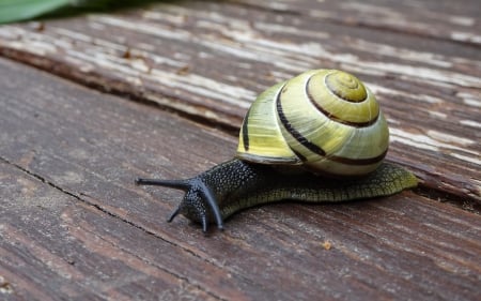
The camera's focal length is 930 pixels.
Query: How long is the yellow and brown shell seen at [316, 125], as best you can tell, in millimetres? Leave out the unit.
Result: 21
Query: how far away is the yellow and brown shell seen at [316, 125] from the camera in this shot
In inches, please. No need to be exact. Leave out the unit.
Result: 5
